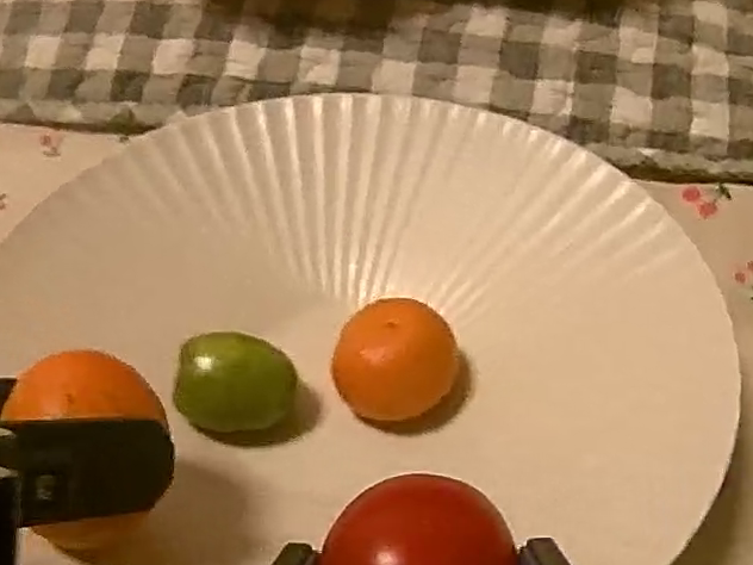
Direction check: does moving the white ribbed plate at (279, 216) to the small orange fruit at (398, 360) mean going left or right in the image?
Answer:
right
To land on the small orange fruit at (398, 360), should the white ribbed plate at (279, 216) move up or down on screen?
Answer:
down
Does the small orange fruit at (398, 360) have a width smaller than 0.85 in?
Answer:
no
